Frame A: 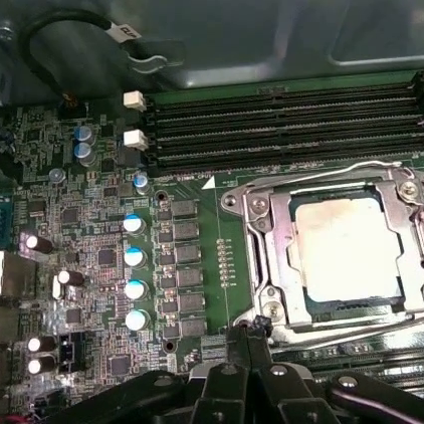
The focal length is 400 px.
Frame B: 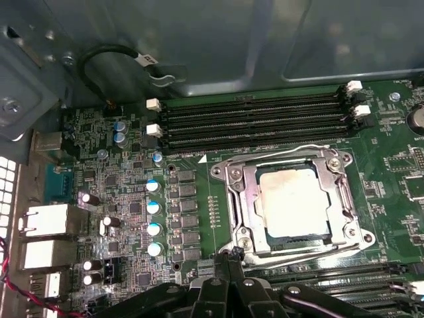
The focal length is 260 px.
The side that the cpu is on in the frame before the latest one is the right.
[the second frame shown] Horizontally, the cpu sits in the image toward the right.
